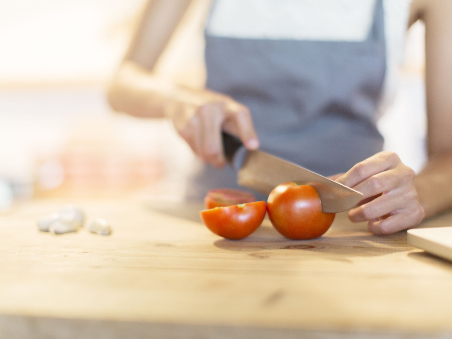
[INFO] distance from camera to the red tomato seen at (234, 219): 529 mm
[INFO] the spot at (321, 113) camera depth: 851 mm
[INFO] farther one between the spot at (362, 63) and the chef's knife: The spot at (362, 63)
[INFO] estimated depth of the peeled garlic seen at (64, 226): 585 mm
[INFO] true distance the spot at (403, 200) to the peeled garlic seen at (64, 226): 381 mm
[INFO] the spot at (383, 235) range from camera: 559 mm
